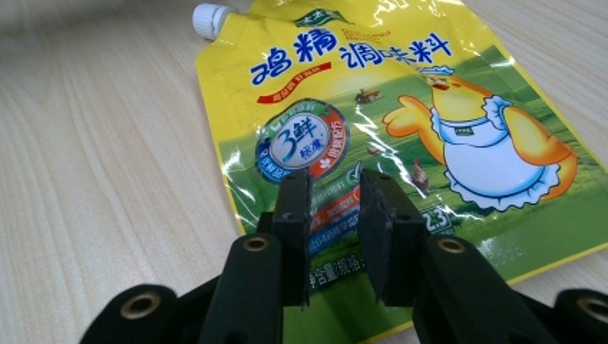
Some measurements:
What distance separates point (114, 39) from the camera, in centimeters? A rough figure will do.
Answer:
Point (114, 39) sits about 20 cm away.
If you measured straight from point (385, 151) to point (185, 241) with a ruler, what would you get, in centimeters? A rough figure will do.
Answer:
Looks like 9 cm.
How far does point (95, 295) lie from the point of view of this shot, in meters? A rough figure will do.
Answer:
It's about 0.12 m away.
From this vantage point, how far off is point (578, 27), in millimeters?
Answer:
Approximately 186 mm.
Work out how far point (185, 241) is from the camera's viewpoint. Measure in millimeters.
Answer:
131 mm or so.
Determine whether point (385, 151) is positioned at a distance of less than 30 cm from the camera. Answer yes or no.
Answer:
yes
